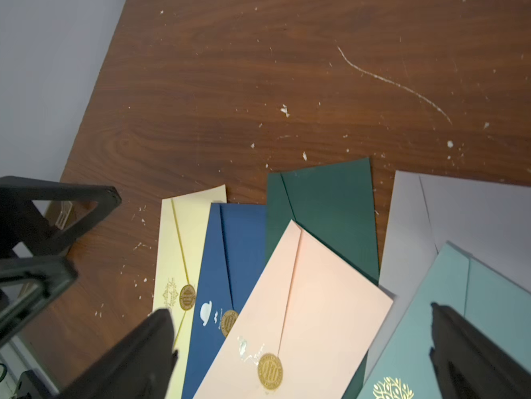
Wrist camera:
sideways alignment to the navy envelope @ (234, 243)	6.7 cm to the left.
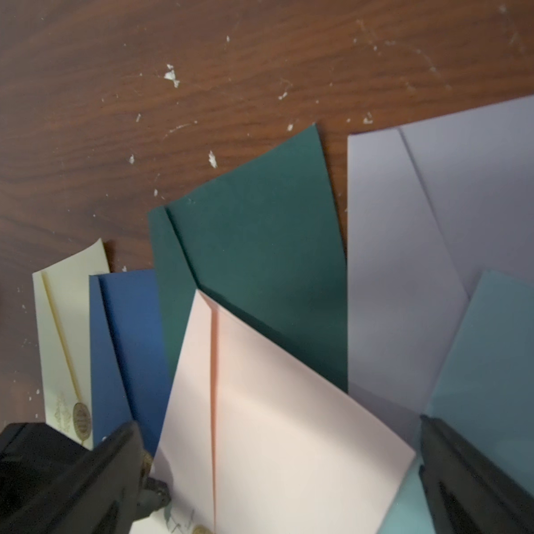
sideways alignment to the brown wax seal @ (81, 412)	14.3 cm to the left.
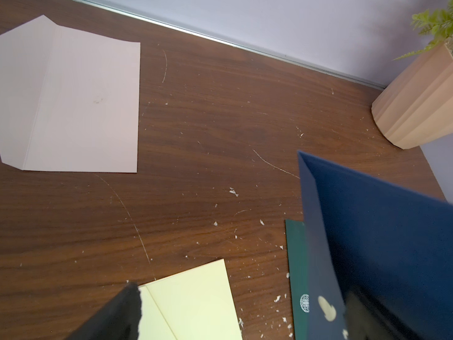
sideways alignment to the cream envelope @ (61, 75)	24.0 cm to the left.
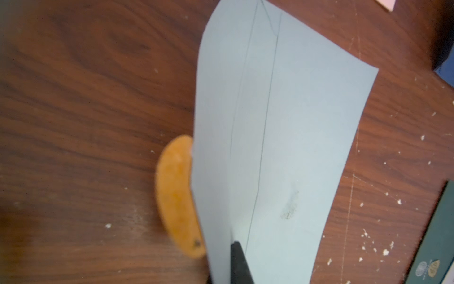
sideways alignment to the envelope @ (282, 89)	3.9 cm to the right.
